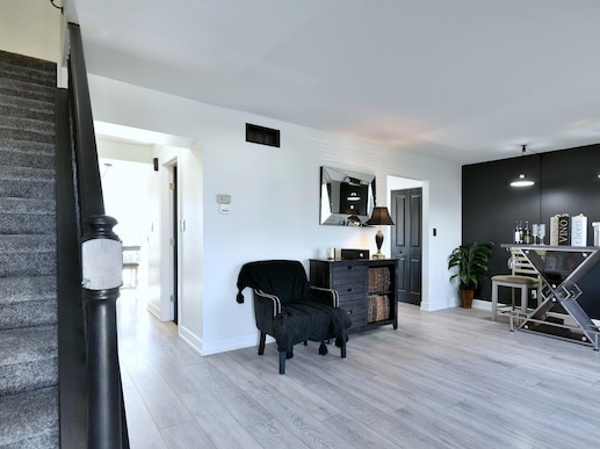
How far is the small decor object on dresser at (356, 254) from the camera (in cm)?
437.1
